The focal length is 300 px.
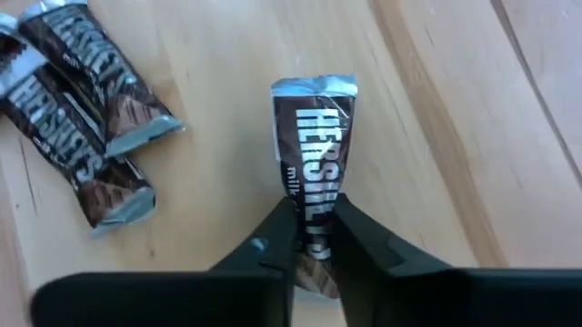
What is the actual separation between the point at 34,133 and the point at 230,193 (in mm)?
86

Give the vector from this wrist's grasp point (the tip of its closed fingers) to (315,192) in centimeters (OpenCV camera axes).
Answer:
(-0.3, -0.9, -1.7)

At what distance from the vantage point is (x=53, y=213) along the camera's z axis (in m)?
0.127

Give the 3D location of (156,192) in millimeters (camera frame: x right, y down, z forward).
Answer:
(-56, 13, 123)

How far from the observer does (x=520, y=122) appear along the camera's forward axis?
109 millimetres

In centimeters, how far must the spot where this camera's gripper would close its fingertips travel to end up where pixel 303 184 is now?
2.2

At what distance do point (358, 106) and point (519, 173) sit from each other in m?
0.064

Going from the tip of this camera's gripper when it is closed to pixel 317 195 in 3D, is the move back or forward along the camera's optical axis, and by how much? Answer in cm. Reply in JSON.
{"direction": "back", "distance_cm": 1.7}

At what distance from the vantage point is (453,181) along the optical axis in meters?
0.110

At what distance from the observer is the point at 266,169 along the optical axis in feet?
0.388

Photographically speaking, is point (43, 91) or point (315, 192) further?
point (43, 91)

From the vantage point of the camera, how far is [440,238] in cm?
10.9

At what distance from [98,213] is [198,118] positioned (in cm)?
5.4

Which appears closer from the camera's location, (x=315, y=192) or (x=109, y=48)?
(x=315, y=192)

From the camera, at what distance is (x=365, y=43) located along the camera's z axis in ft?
0.389

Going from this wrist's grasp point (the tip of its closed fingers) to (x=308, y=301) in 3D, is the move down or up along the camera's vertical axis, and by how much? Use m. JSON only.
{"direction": "down", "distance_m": 0.034}

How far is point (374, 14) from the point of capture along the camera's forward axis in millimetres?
119

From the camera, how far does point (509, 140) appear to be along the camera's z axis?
10.9 cm

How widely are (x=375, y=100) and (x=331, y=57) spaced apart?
25 mm

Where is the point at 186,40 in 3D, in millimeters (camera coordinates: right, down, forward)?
(-45, -52, 127)

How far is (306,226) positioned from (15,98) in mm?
133

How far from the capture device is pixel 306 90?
0.093 meters

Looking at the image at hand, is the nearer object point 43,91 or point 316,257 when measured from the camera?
point 316,257

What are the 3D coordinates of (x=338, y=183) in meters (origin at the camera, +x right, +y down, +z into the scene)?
(0.016, 0.007, 0.095)
